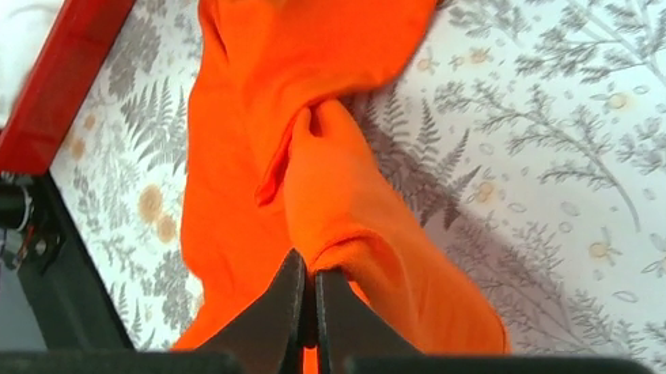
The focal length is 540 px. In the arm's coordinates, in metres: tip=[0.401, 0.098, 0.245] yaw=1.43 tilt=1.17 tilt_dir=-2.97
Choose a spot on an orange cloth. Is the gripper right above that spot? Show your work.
Orange cloth: at (303, 34)
Going straight down, the gripper lands at: (531, 281)
Gap right in the image ≈ -0.155 m
Gap up in the image ≈ 0.199 m
Image right, in the arm's axes = (cos(yaw), sin(yaw)) = (cos(1.43), sin(1.43)) = (0.140, 0.990)
Image up, in the arm's axes = (-sin(yaw), cos(yaw)) = (-0.990, 0.140)
Move = gap right · image right + gap up · image up = -0.155 · (0.140, 0.990) + 0.199 · (-0.990, 0.140) = (-0.219, -0.126) m
Goal = tip + move = (0.401, 0.098) + (-0.219, -0.126) = (0.182, -0.028) m
Distance to move = √((-0.219)² + (-0.126)²) = 0.253 m
Lined up (within 0.02 m)? 0.253 ≥ 0.02, so no
